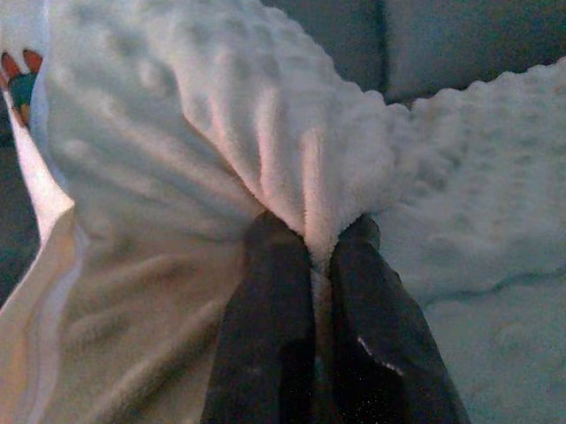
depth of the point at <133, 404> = 6.9 centimeters.
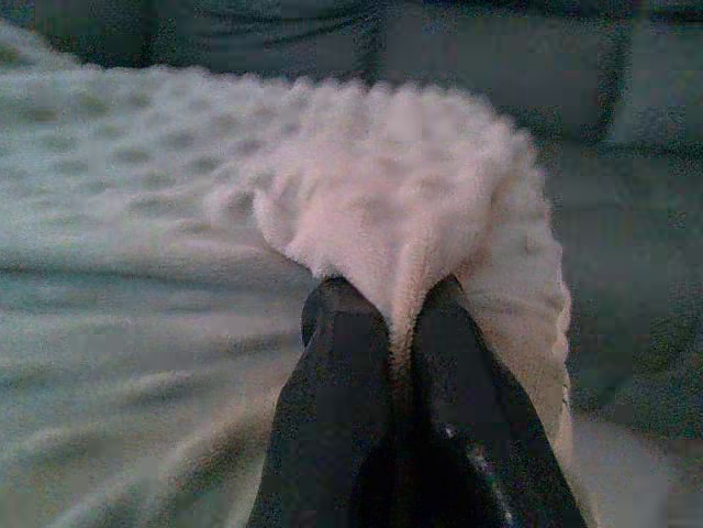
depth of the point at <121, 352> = 9.1 centimeters.
